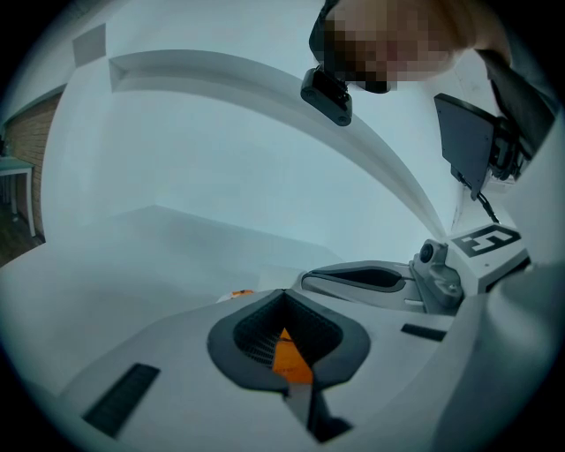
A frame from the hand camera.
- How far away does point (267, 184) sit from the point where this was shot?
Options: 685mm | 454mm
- 685mm
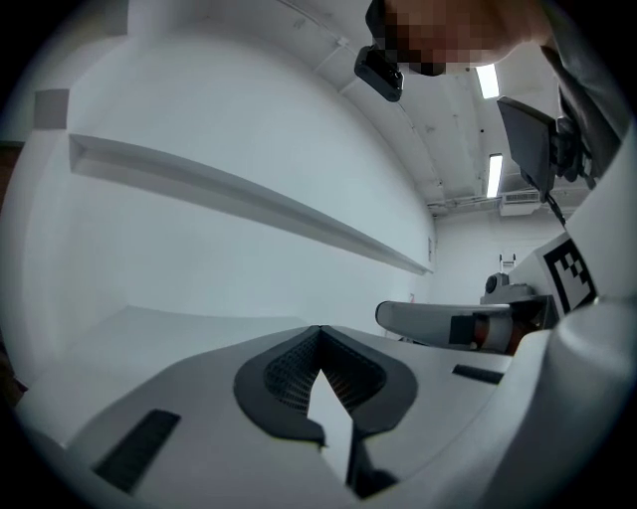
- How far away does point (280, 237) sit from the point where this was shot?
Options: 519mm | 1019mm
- 1019mm
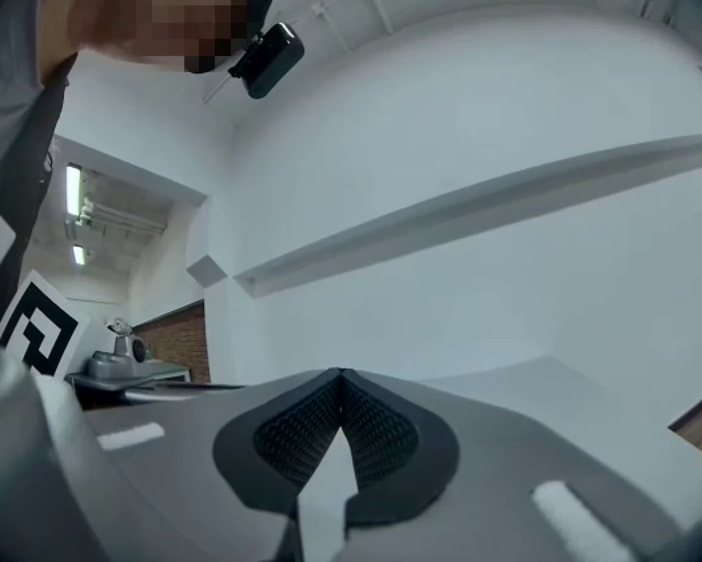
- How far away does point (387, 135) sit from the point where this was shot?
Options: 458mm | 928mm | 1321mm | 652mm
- 928mm
